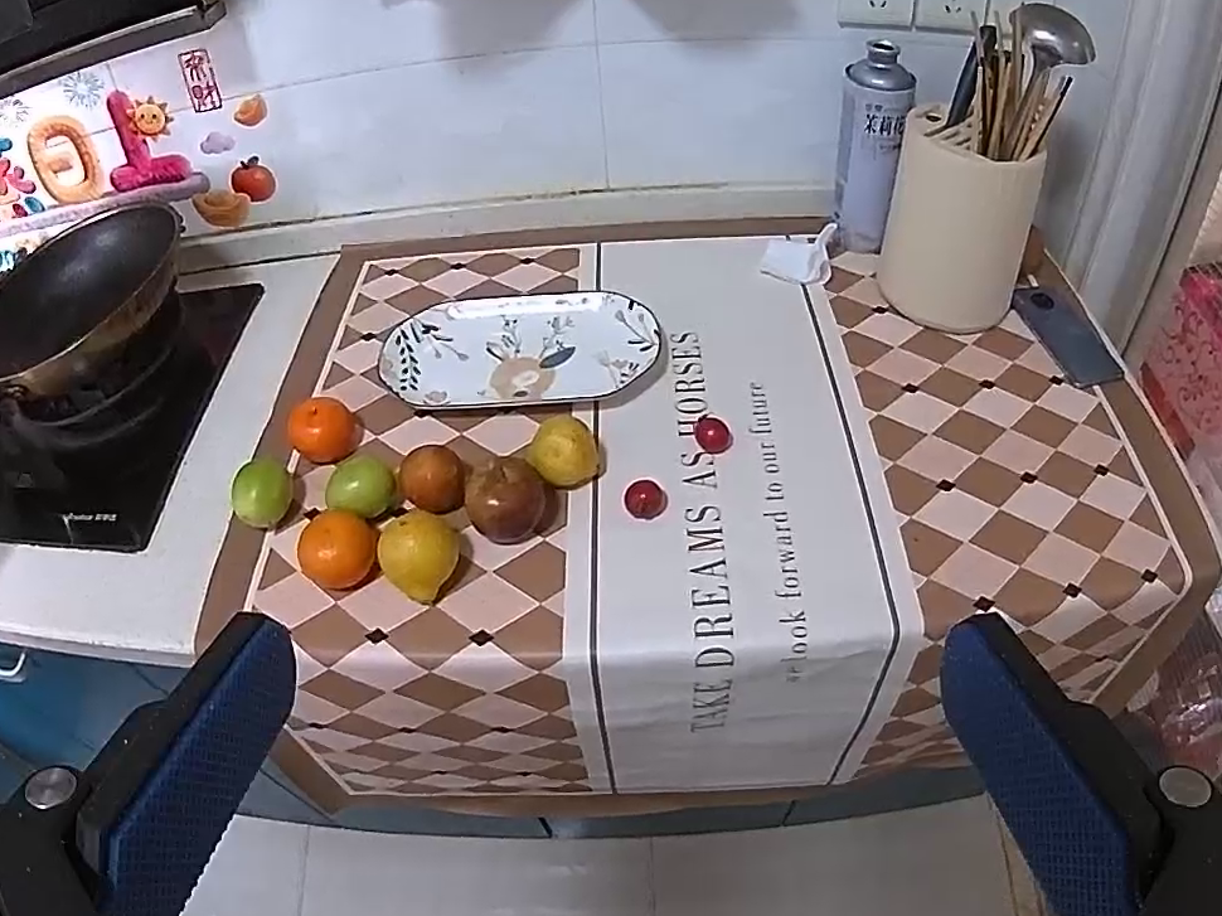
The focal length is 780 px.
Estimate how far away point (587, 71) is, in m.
0.811
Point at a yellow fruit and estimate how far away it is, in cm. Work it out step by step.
Pixel: (416, 549)
Edges: (383, 528), (450, 576)
Size in pixels = √((450 − 383)² + (576 − 528)²) = 82 px
Real size ≈ 6.3 cm
Depth = focal length × real size ÷ size in pixels = 780 × 6.3 ÷ 82 = 59.9 cm
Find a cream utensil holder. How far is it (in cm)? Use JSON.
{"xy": [961, 213], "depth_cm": 67.6}
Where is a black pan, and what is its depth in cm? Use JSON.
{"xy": [87, 287], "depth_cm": 79.4}
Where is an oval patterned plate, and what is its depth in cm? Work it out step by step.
Pixel: (576, 344)
Edges: (380, 361), (661, 341)
Size in pixels = √((661 − 380)² + (361 − 341)²) = 282 px
Real size ≈ 28.2 cm
Depth = focal length × real size ÷ size in pixels = 780 × 28.2 ÷ 282 = 78.0 cm
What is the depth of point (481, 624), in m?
0.567
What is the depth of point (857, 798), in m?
1.038
